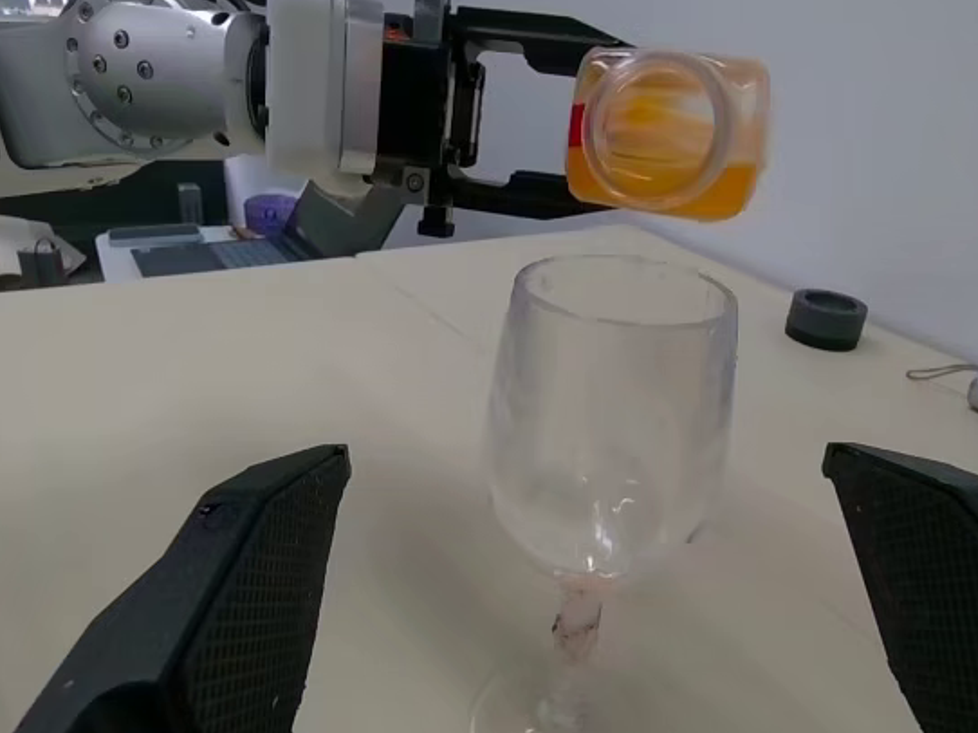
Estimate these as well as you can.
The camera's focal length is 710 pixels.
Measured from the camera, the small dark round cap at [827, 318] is 623 millimetres away.
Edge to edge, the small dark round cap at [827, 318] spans 61 millimetres.
